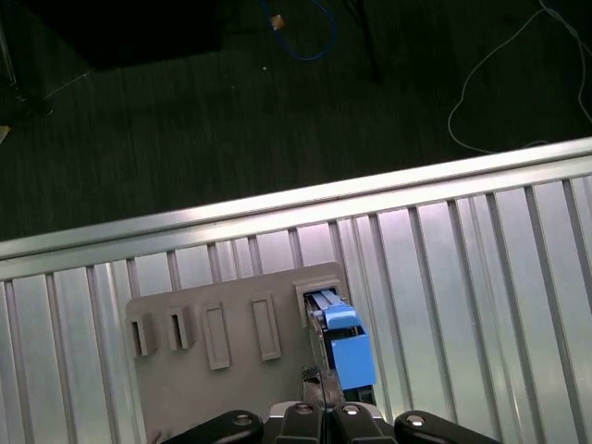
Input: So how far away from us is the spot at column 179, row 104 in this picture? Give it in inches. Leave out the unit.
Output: 46.6
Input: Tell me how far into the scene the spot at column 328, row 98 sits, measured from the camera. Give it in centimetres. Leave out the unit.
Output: 120.2
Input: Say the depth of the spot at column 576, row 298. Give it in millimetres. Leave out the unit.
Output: 356
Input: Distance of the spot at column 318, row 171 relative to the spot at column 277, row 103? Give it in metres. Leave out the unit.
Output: 0.264
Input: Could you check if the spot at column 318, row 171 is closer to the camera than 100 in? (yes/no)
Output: Yes.
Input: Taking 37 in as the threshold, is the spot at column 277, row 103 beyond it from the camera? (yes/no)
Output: Yes.
